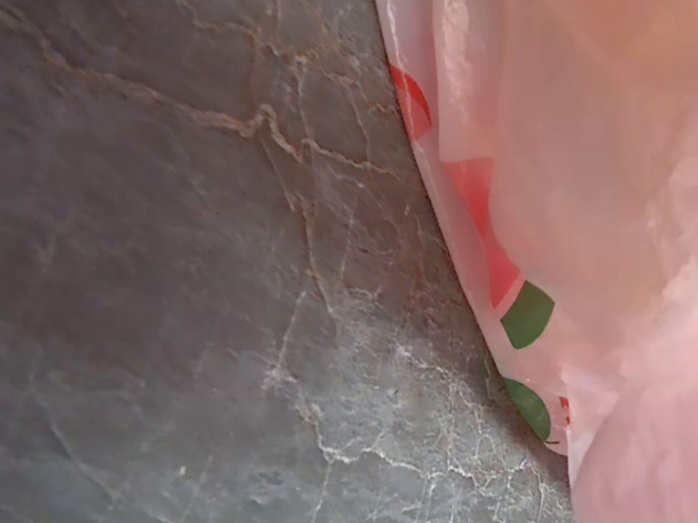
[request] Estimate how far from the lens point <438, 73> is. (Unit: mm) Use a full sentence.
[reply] The camera depth at point <438, 73> is 172 mm.
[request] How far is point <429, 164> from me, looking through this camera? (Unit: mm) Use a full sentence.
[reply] As far as I can tell, point <429, 164> is 180 mm from the camera.
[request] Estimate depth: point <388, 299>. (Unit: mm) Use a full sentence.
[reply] Along the camera's viewing axis, point <388, 299> is 174 mm out.
